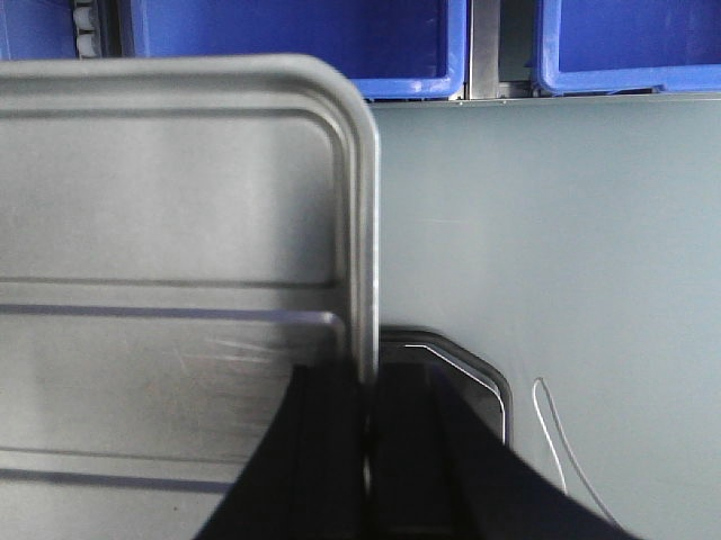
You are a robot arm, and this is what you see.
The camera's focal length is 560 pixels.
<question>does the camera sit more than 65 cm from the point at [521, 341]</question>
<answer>Yes.</answer>
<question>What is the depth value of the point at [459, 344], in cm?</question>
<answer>105.2 cm.</answer>
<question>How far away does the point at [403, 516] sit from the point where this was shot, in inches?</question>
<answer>3.0 in.</answer>
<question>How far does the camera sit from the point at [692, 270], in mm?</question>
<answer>926 mm.</answer>
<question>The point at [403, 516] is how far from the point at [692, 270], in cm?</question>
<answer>100.8 cm.</answer>
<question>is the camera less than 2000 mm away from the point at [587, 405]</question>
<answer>Yes.</answer>
